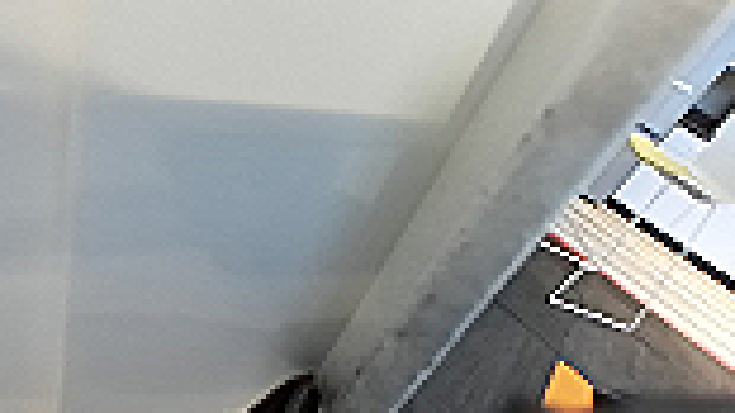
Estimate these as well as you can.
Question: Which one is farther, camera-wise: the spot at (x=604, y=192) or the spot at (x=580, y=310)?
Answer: The spot at (x=604, y=192).

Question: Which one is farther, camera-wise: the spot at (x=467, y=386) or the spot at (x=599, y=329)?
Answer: The spot at (x=599, y=329).

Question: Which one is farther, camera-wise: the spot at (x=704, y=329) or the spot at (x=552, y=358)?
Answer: The spot at (x=704, y=329).

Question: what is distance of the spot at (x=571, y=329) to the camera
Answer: 1.95 m.

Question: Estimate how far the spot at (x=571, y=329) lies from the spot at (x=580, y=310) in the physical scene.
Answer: 0.22 m.

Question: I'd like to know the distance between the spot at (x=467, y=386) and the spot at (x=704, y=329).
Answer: 2.07 m.

